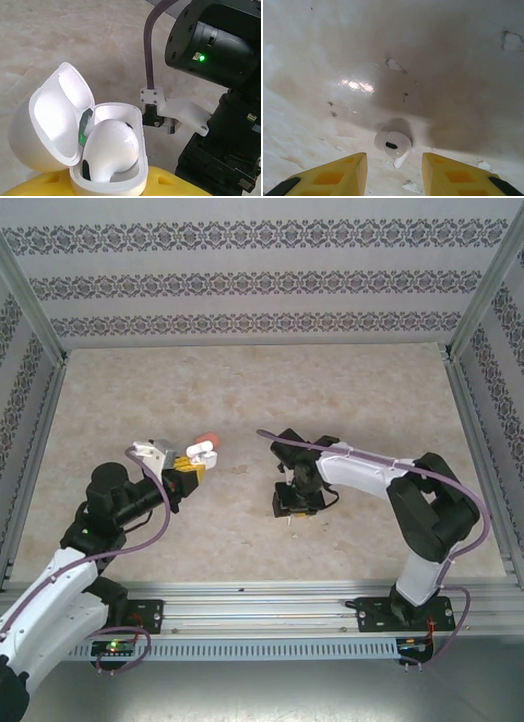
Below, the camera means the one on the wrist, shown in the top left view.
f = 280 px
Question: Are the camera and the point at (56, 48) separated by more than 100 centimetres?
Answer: no

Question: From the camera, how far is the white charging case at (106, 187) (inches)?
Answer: Approximately 2.8 inches.

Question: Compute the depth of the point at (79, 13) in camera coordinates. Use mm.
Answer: Around 637 millimetres.

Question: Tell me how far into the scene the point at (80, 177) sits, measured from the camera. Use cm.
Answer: I'd say 7.2 centimetres.

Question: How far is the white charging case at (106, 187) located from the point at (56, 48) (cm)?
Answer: Estimated: 47.0 centimetres.

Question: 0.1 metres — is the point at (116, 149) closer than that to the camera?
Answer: yes

